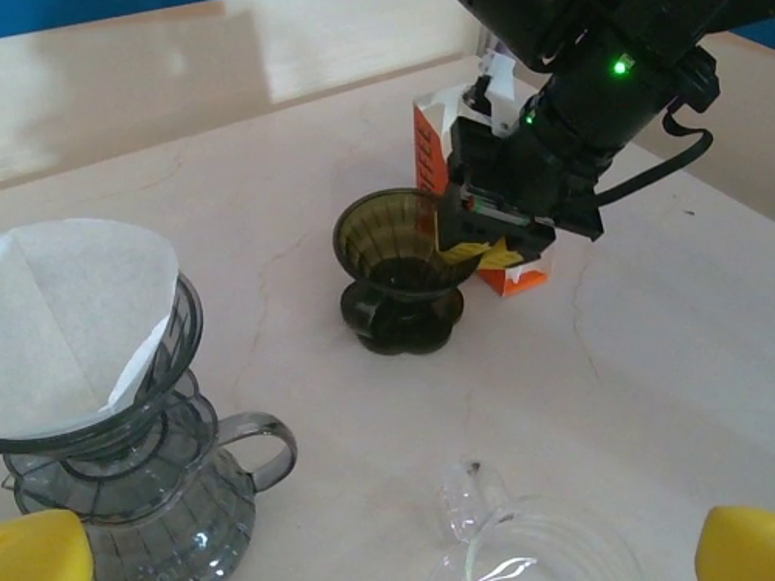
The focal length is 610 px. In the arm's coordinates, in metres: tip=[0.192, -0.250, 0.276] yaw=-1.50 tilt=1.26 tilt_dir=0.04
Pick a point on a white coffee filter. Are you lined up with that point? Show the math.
White coffee filter: pixel (48, 323)
Spot straight below the gripper: below the picture
Offset right in the picture ≈ -0.140 m
Offset up in the picture ≈ 0.144 m
Picture right, in the arm's axes = (cos(yaw), sin(yaw)) = (cos(-1.50), sin(-1.50)) = (0.071, -0.997)
Picture up, in the arm's axes = (-sin(yaw), cos(yaw)) = (0.997, 0.071)
Move = offset right · picture right + offset up · picture up = -0.140 · (0.071, -0.997) + 0.144 · (0.997, 0.071) = (0.134, 0.150) m
Goal = tip + move = (0.192, -0.250) + (0.134, 0.150) = (0.326, -0.100) m
Length of the move = √(0.134² + 0.150²) = 0.201 m
Lined up (within 0.02 m)? 0.201 ≥ 0.02, so no
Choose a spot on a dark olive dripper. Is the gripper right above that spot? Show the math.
Dark olive dripper: pixel (397, 253)
Spot straight below the gripper: below the picture
Offset right in the picture ≈ 0.023 m
Offset up in the picture ≈ 0.336 m
Picture right, in the arm's axes = (cos(yaw), sin(yaw)) = (cos(-1.50), sin(-1.50)) = (0.071, -0.997)
Picture up, in the arm's axes = (-sin(yaw), cos(yaw)) = (0.997, 0.071)
Move = offset right · picture right + offset up · picture up = 0.023 · (0.071, -0.997) + 0.336 · (0.997, 0.071) = (0.337, 0.001) m
Goal = tip + move = (0.192, -0.250) + (0.337, 0.001) = (0.529, -0.249) m
Length of the move = √(0.337² + 0.001²) = 0.337 m
Lined up (within 0.02 m)? 0.337 ≥ 0.02, so no
